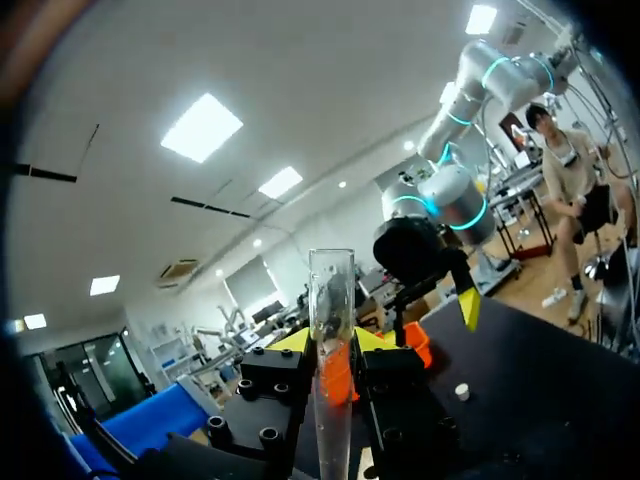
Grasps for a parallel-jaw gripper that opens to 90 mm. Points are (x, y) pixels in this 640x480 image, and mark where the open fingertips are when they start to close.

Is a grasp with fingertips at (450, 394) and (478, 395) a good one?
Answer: Yes

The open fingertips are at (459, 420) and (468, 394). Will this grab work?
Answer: No

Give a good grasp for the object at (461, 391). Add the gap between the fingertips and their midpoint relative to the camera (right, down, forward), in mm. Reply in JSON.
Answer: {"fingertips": [[452, 400], [475, 388]], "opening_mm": 43, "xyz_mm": [219, 238, 238]}

